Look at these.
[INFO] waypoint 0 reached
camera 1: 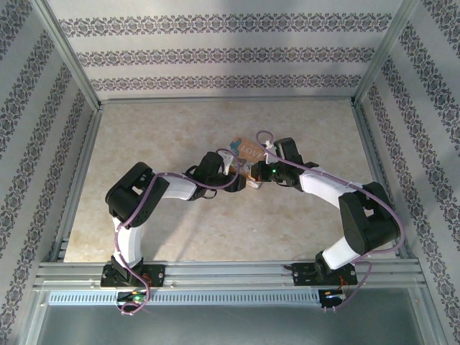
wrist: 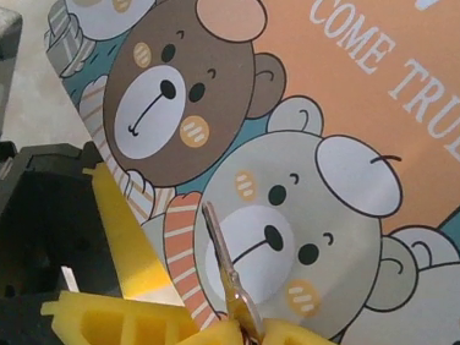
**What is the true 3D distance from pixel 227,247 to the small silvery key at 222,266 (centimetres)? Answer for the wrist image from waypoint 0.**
0.5 cm

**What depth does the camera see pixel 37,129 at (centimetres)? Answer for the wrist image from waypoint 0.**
28.3 cm

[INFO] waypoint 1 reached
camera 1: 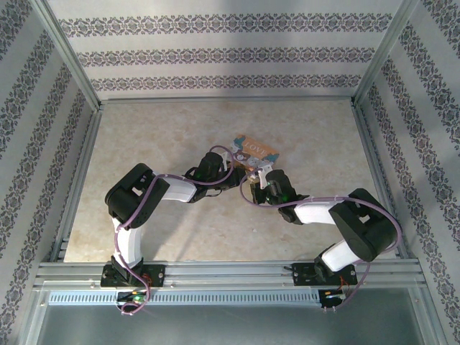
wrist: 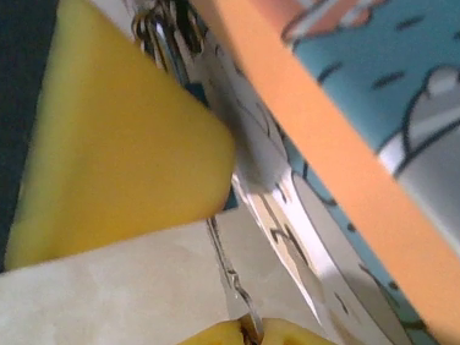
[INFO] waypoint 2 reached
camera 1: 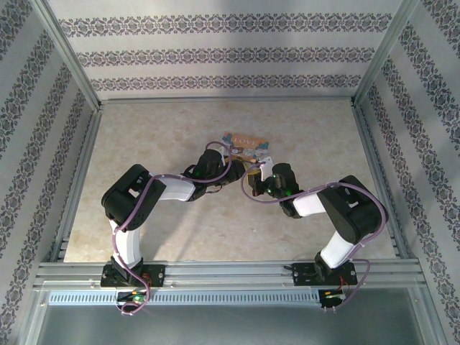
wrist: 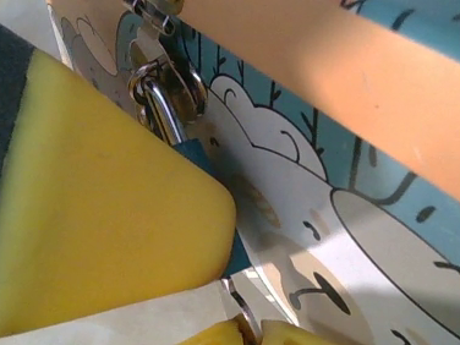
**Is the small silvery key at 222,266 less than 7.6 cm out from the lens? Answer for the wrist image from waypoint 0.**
no

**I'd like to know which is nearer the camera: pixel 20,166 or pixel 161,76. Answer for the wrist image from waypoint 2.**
pixel 20,166

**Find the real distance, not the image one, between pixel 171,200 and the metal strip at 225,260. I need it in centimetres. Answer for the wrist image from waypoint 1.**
6.6 cm

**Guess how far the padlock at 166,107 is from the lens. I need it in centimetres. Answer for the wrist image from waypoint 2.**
9.1 cm

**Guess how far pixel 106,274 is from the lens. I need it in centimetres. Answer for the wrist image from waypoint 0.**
17.2 cm

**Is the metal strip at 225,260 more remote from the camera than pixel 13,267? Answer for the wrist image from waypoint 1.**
yes

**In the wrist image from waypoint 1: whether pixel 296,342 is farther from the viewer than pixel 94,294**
no

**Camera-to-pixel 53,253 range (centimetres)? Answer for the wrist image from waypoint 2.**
5.8 cm

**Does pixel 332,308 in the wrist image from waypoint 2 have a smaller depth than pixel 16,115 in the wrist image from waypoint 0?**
yes

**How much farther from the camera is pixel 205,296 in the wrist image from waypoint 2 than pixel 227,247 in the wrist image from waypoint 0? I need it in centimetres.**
5.4 cm

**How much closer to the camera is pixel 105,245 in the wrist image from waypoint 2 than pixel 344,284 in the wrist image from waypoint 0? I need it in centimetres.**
2.4 cm

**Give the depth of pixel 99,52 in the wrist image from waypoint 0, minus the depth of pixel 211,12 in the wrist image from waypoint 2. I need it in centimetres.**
6.5 cm

